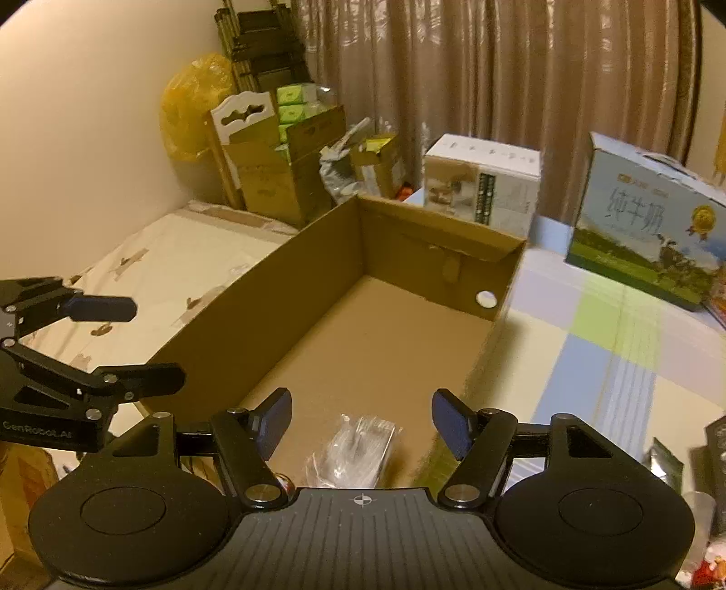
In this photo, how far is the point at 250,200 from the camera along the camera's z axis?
3.874ft

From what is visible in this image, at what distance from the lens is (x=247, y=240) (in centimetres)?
110.3

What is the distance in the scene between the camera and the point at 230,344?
1.002 ft

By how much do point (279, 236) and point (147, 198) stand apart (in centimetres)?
76.2

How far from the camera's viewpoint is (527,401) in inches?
12.72

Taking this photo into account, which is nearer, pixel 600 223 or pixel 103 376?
pixel 103 376

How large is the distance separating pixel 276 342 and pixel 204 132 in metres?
1.21

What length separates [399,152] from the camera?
1065 millimetres

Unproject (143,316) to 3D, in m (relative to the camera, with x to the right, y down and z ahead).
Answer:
(-0.675, 0.006, 0.884)

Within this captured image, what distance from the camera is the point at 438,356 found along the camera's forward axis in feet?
1.23

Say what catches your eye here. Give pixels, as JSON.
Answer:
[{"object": "clear plastic bag", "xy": [358, 446]}]

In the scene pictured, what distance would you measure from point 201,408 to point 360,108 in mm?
1646

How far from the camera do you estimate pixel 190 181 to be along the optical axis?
1377 mm

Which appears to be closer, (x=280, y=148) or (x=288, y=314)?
(x=288, y=314)

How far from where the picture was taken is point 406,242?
399 mm

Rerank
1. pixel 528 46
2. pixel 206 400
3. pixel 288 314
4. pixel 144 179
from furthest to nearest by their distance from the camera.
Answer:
pixel 144 179 > pixel 528 46 > pixel 288 314 > pixel 206 400

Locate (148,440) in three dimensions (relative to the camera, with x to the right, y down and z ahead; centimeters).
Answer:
(-5.7, 3.3, 7.2)

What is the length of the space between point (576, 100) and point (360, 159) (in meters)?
0.91
